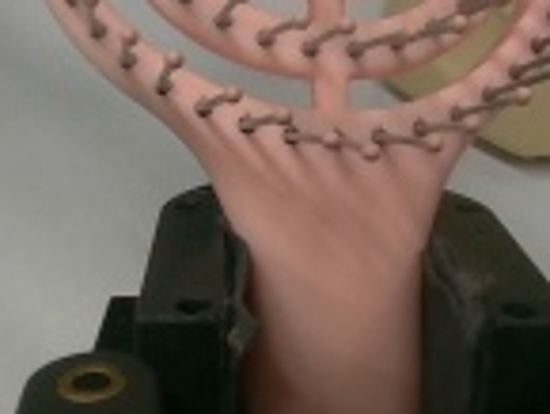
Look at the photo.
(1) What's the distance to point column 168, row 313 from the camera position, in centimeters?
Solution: 7.3 cm
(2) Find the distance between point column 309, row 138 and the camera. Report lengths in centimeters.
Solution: 8.1 cm
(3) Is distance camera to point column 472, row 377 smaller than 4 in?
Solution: yes
